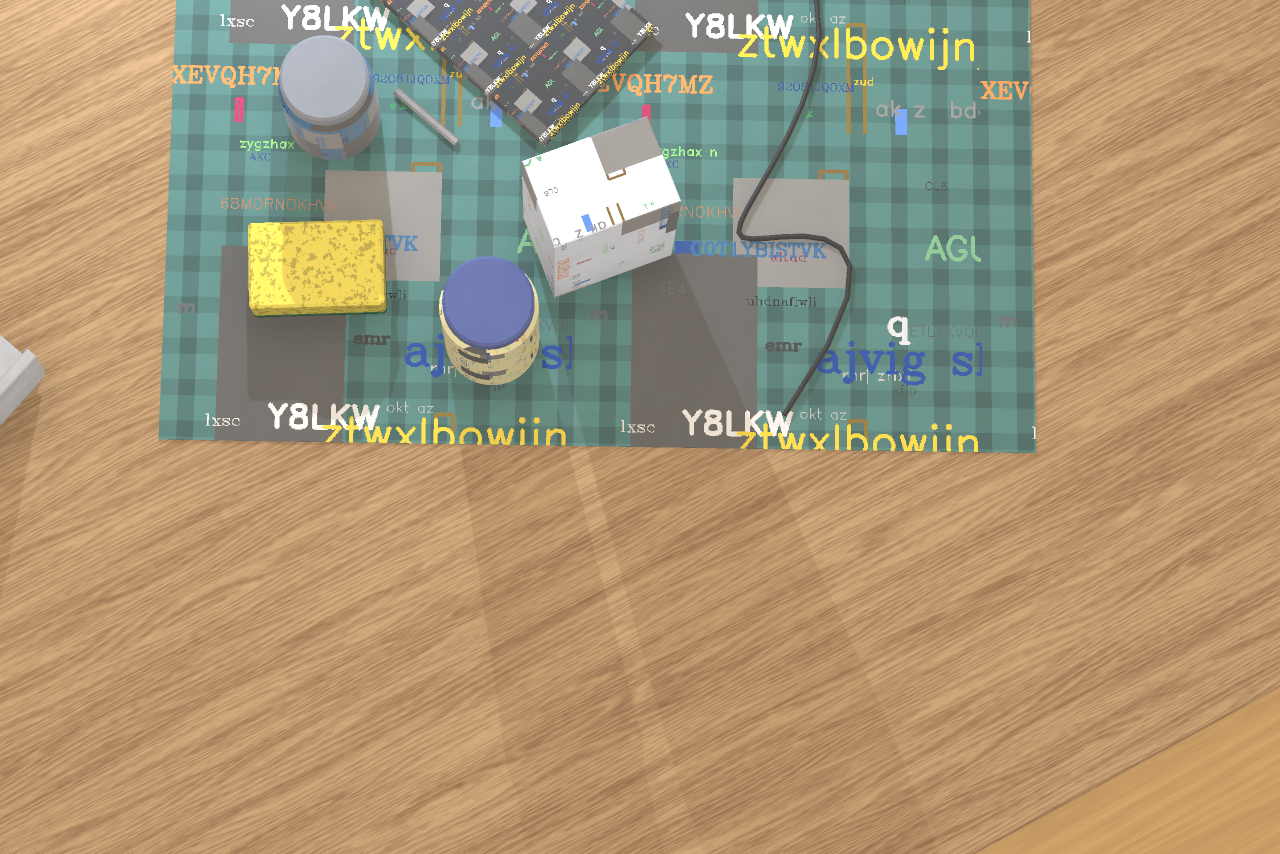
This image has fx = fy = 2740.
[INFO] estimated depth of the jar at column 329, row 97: 1.95 m
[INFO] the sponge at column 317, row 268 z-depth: 2.00 m
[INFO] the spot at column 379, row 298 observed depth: 2.00 m
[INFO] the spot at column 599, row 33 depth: 2.06 m
